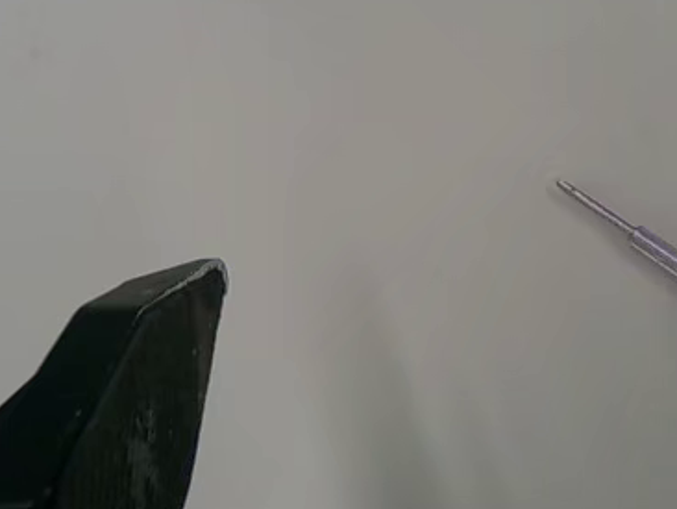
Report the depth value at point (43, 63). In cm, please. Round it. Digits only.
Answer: 25
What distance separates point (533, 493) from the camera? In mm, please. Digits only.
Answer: 159
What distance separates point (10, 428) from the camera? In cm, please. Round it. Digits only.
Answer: 6
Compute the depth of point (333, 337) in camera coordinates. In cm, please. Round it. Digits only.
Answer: 19
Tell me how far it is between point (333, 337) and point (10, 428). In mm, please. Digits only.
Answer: 124
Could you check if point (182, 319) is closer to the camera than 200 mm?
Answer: yes
